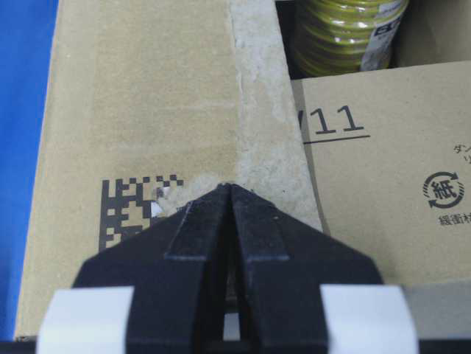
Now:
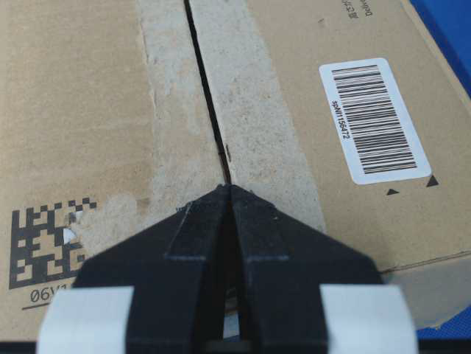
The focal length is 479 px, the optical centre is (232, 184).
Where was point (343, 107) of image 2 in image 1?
moved
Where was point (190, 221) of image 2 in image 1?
on the gripper
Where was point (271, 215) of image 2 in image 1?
on the gripper
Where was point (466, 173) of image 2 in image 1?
out of view
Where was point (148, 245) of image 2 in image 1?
on the gripper
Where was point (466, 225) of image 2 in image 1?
out of view
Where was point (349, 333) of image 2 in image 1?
on the gripper
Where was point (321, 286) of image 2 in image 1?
on the gripper
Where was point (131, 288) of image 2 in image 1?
on the gripper
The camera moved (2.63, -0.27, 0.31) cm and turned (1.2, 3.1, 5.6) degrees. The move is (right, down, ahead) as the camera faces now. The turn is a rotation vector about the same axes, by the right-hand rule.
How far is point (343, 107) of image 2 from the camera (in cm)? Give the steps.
Match in image 1: it moved, so can't triangulate
Depth ≈ 18.6 cm
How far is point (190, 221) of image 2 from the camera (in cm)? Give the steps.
Match in image 1: it moves with the camera, so can't triangulate
Depth ≈ 11.8 cm
